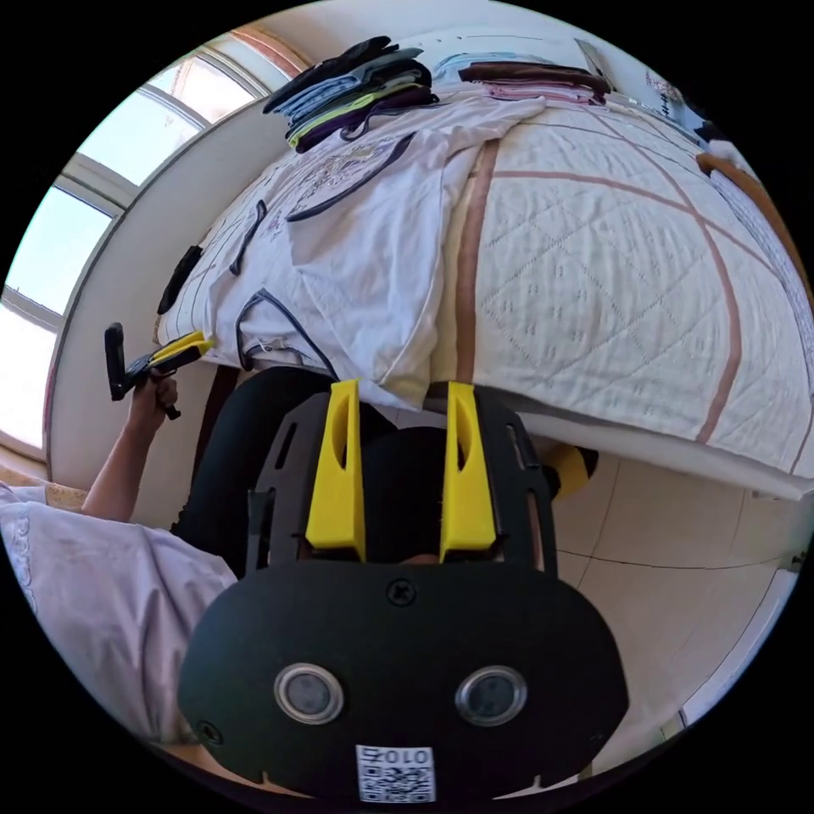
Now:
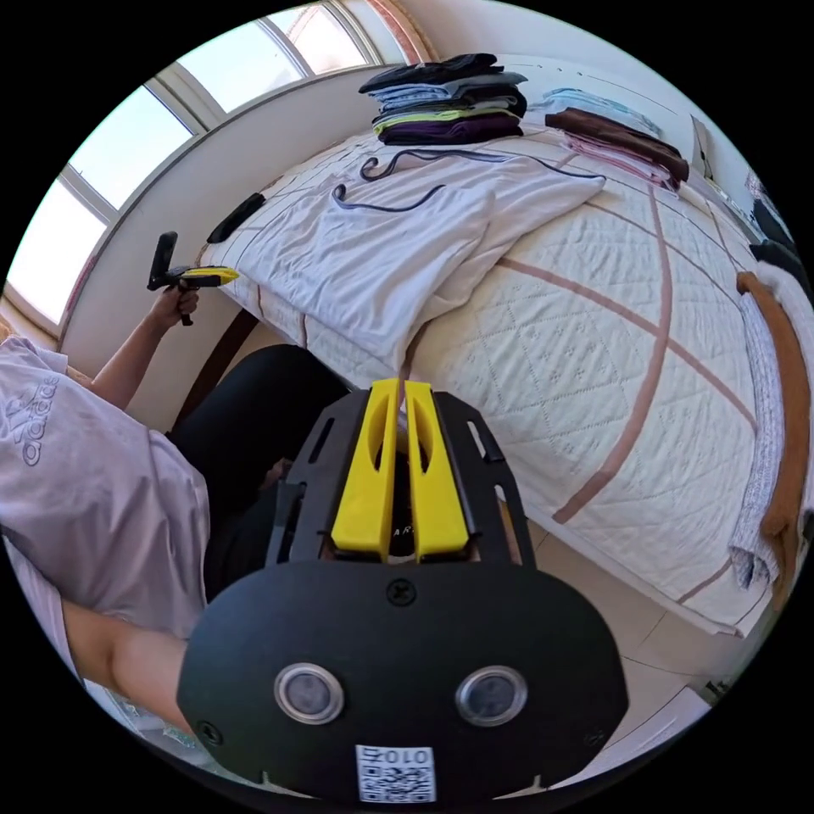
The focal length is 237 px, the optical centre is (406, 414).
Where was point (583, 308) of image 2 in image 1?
[628, 197]
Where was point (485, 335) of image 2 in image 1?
[558, 239]
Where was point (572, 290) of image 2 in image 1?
[606, 184]
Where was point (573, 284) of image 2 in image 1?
[602, 179]
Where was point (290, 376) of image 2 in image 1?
[291, 403]
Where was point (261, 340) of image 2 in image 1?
hidden
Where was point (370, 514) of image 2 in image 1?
moved
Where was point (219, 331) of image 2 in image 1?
[200, 403]
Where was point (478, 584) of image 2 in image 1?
on the gripper
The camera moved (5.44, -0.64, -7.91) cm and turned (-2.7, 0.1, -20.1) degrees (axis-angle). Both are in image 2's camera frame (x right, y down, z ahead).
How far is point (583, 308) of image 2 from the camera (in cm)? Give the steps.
Match in image 1: (628, 197)
Lens distortion: too large to triangulate
Depth by eye ≈ 14.5 cm
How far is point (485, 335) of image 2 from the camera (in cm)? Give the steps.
Match in image 1: (558, 239)
Lens distortion: too large to triangulate
Depth by eye ≈ 17.1 cm
